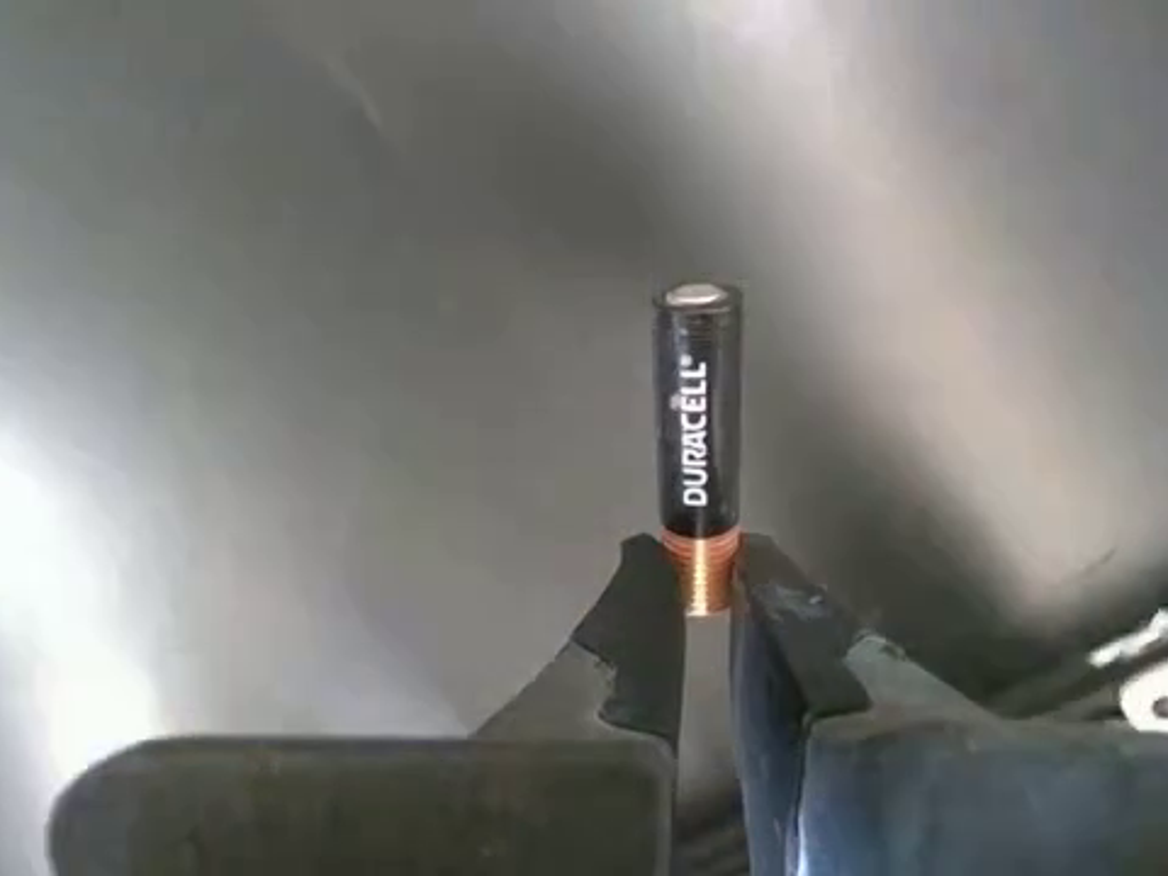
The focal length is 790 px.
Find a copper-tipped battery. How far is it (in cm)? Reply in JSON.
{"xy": [699, 315], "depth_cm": 9.3}
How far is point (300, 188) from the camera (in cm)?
17.7
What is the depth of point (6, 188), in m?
0.176
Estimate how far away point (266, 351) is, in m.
0.193
